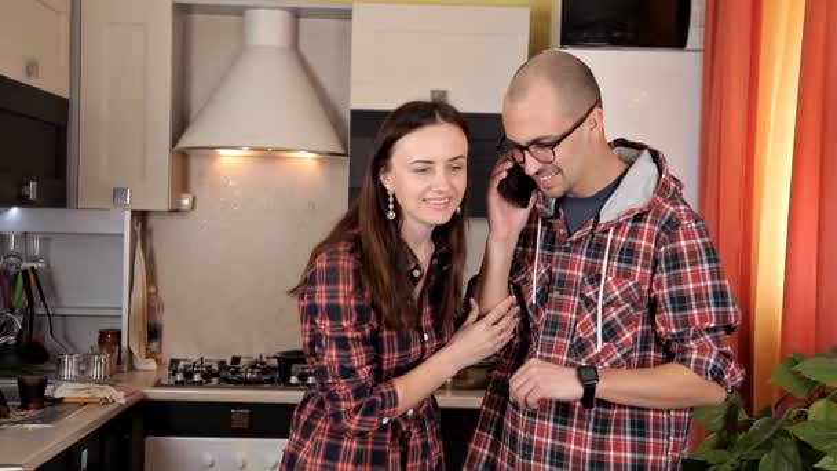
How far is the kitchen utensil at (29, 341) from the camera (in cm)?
371.5
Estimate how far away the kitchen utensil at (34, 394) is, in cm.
301.6
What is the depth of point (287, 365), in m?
3.598
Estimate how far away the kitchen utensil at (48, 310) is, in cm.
380.0
